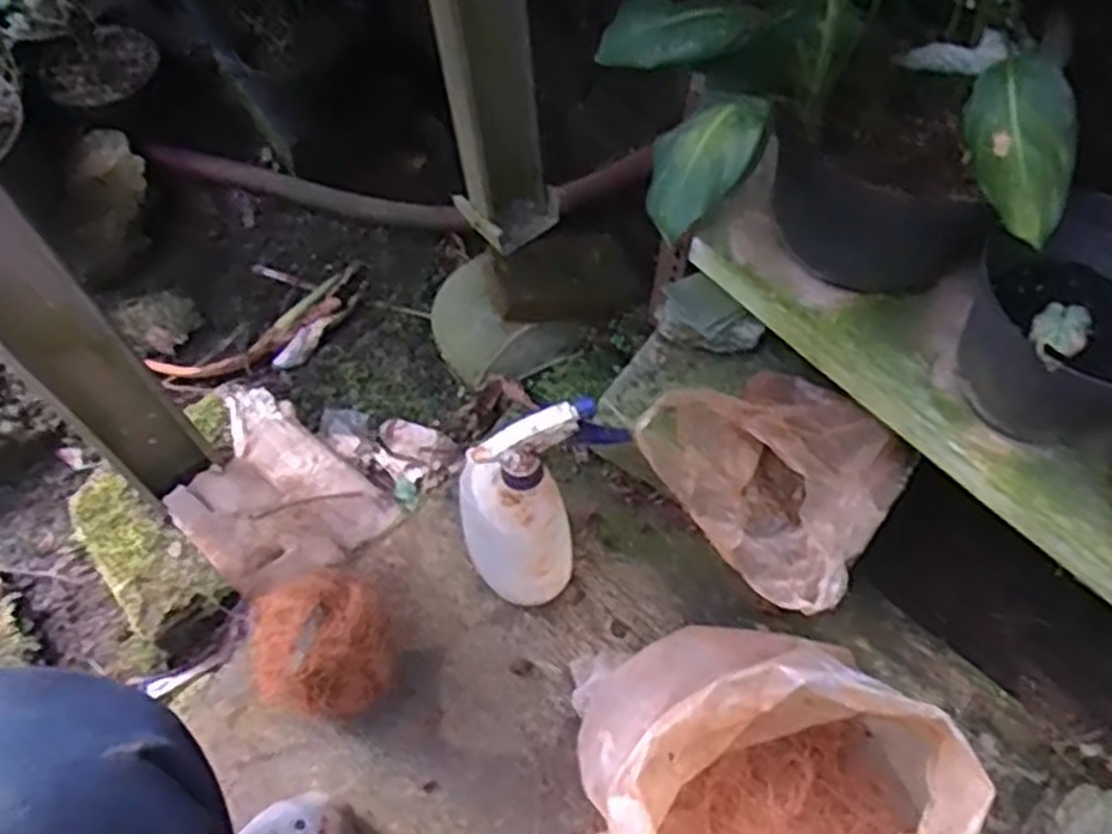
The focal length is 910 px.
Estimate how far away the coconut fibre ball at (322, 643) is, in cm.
74.4
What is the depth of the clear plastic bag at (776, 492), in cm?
74.9
